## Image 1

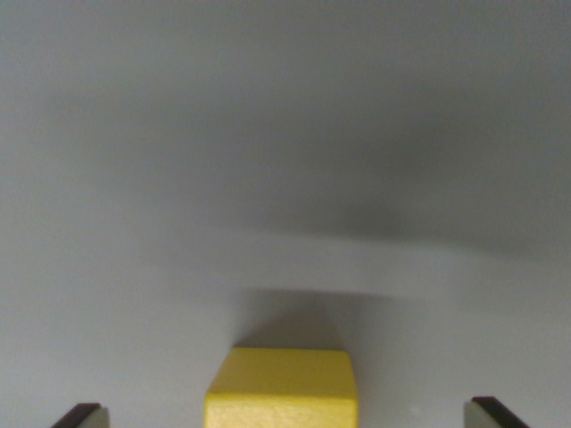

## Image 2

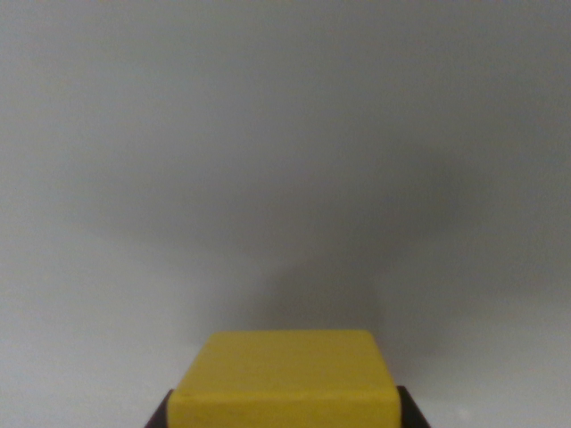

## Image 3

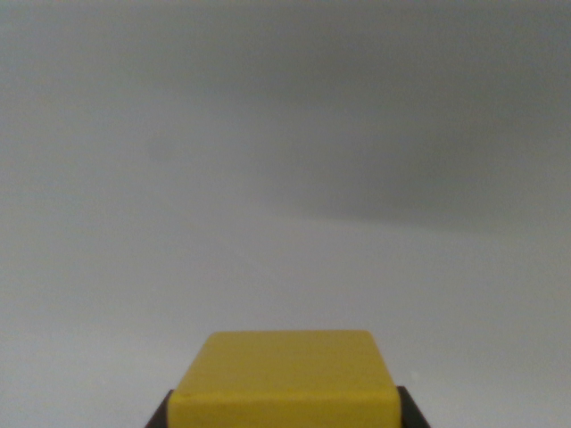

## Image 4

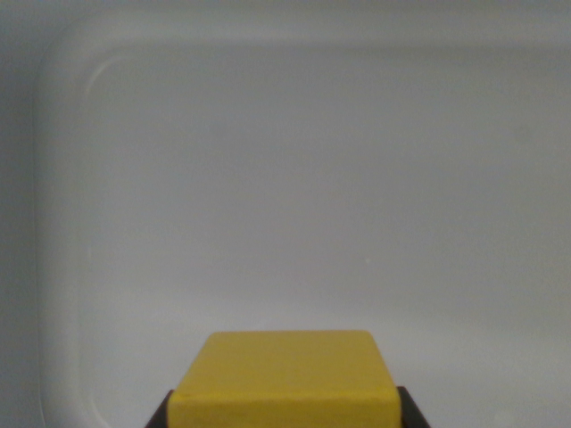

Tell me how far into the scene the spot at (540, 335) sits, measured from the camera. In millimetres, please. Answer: around 451 millimetres
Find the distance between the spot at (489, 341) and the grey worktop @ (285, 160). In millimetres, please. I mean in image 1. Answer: around 94 millimetres
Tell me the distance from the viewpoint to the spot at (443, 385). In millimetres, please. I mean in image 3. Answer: around 264 millimetres
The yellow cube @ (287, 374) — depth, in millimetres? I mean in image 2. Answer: around 110 millimetres
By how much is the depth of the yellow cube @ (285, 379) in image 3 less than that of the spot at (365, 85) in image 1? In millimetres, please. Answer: 76 millimetres
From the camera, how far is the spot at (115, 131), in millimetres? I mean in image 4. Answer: around 453 millimetres
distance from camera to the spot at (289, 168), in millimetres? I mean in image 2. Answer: around 159 millimetres
